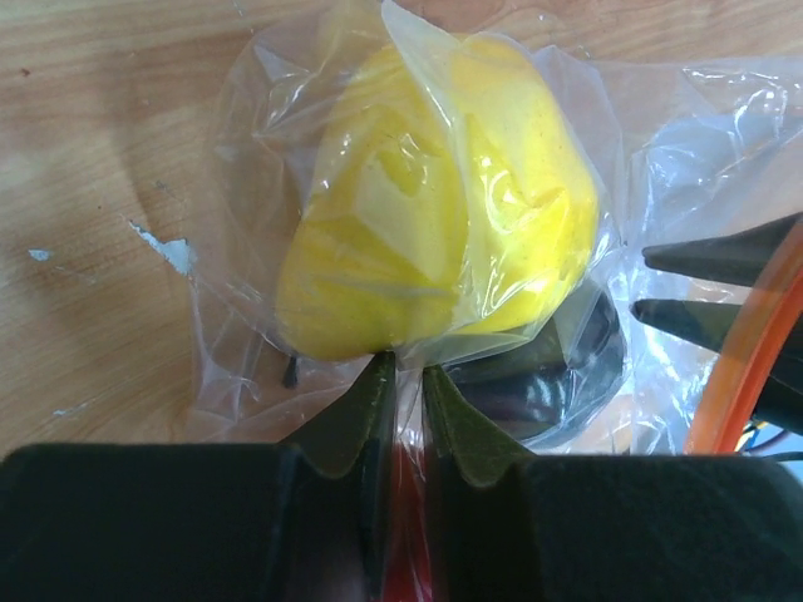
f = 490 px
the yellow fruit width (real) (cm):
7.1
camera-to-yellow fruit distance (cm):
10.7
